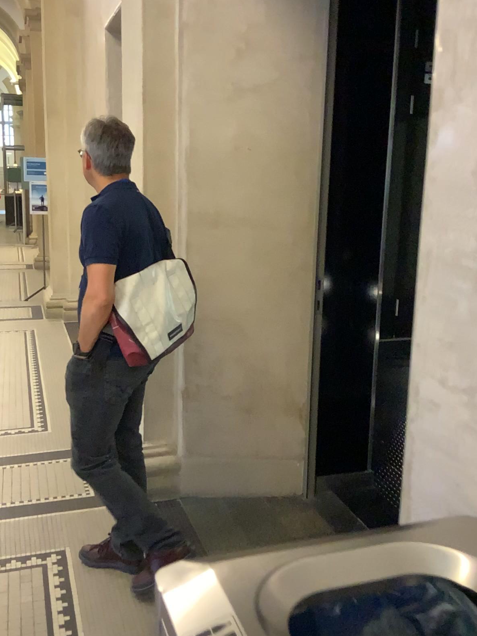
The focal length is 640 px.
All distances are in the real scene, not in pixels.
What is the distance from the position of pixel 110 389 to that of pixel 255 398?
1.04 m

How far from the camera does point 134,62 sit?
2938 mm

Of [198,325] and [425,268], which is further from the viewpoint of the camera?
[198,325]

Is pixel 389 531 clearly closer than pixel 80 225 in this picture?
Yes

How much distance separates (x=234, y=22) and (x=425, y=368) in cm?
213

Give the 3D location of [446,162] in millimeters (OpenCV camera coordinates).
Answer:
(378, -284, 1169)

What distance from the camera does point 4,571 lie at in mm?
2604

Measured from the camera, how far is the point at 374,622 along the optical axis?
100 centimetres

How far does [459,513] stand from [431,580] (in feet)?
0.82

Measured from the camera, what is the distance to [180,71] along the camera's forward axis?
9.37 feet

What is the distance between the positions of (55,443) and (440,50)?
3.28 m

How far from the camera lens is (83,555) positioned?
2708 millimetres

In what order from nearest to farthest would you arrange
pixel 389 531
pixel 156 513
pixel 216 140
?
pixel 389 531 → pixel 156 513 → pixel 216 140

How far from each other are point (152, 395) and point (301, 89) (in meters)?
1.60

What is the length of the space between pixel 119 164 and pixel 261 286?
40.2 inches

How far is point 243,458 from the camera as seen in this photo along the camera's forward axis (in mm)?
3265

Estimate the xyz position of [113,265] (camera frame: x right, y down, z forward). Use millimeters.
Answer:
(-428, -181, 2193)

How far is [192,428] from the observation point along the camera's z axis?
10.6ft

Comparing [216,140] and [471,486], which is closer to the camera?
[471,486]

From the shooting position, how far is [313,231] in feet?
9.93

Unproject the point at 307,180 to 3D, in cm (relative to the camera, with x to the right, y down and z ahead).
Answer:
(32, -64, 298)

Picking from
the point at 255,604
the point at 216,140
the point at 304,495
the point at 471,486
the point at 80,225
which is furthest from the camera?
the point at 304,495

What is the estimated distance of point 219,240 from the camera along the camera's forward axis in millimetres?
3022
